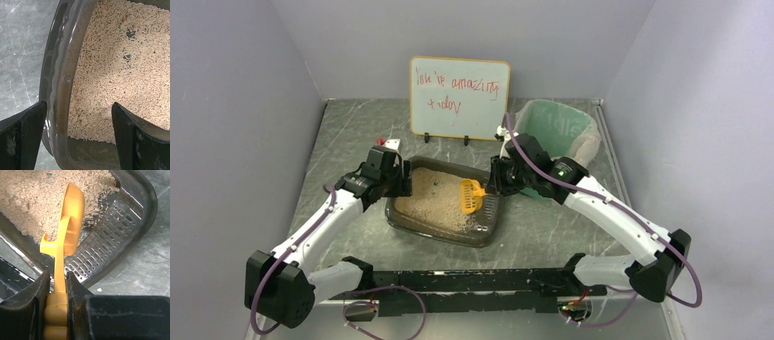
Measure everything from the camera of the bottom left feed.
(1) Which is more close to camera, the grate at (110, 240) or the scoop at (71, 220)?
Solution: The scoop.
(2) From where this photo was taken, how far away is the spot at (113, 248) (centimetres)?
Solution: About 27.2 cm.
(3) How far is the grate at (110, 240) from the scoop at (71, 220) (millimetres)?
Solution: About 105 mm.
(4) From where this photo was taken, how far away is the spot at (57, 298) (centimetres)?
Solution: About 10.4 cm.
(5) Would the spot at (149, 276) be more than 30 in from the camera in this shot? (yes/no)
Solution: No.
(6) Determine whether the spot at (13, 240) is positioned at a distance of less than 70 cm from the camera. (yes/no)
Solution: Yes.
